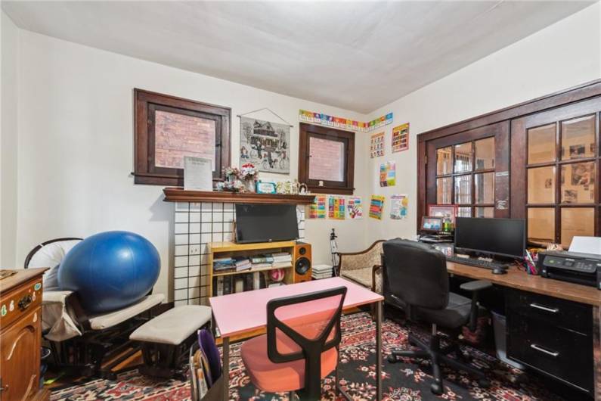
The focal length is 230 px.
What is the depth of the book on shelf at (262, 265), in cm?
263.7
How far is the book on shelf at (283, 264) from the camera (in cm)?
271.3
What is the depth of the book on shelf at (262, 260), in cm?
266.0
